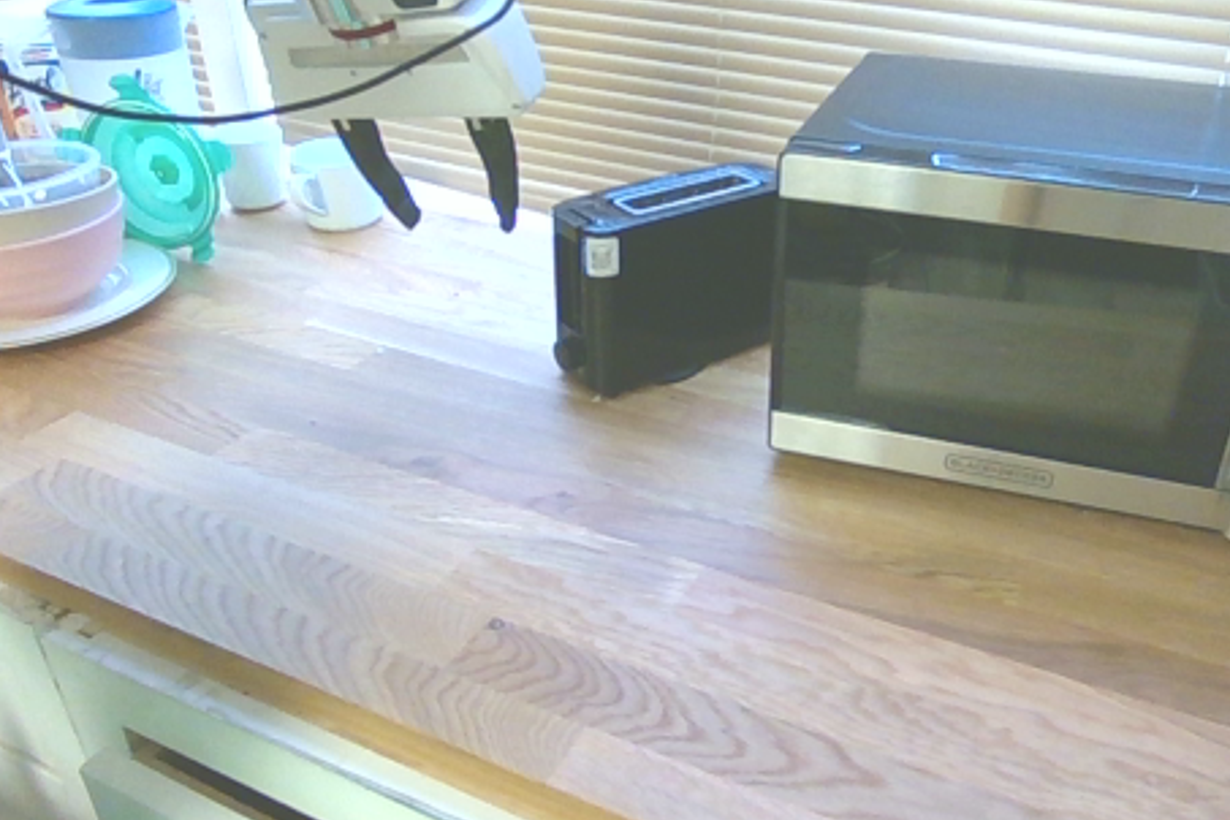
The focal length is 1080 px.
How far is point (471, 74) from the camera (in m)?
0.678
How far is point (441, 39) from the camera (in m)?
0.670
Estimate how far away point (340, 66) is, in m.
0.707
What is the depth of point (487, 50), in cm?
65.7
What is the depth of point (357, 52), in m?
0.698
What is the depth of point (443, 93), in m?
0.695
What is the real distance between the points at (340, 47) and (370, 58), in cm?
2.3
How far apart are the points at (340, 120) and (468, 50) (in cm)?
13.7
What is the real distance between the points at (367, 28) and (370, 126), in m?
0.098
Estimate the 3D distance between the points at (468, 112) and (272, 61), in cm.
14.0
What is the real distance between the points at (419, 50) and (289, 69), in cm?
10.7
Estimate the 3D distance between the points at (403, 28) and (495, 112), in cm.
7.5
